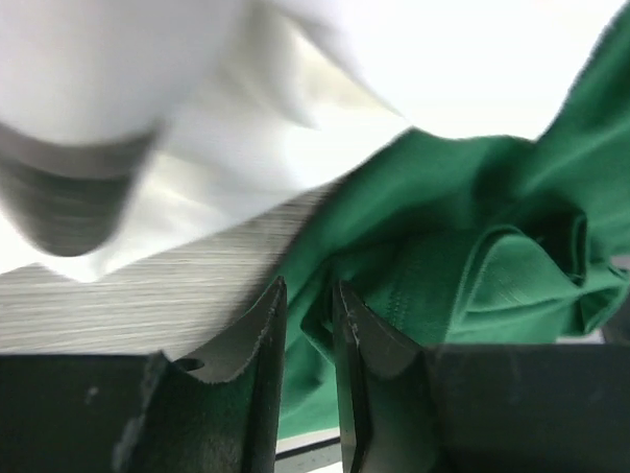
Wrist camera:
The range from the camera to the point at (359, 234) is 6.2 in.
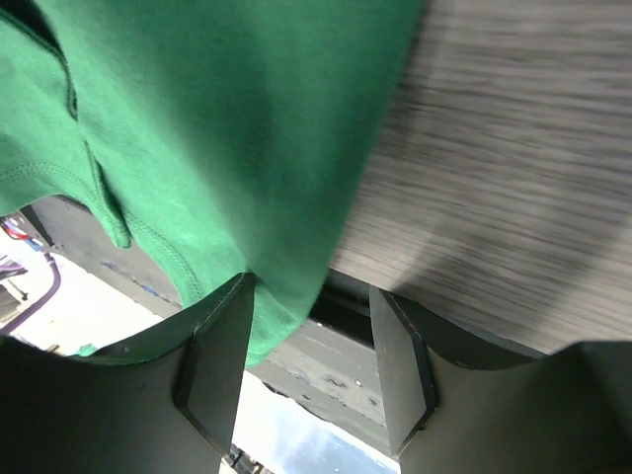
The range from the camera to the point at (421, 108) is 2.8 in.
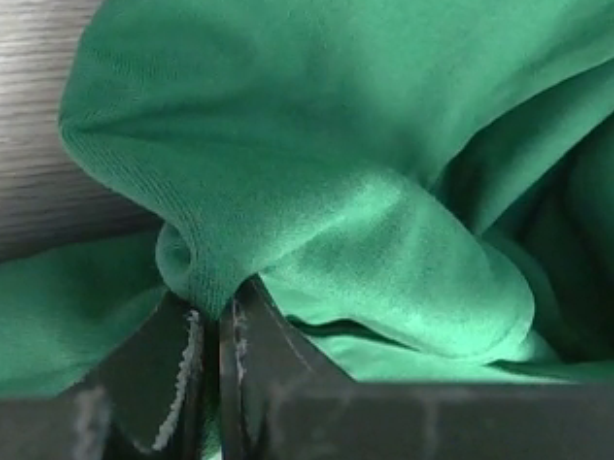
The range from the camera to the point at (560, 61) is 8.4 in.
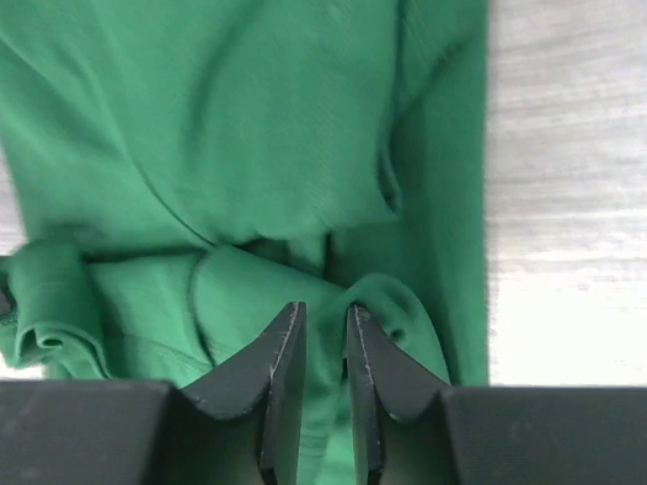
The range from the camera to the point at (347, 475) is 7.6 in.
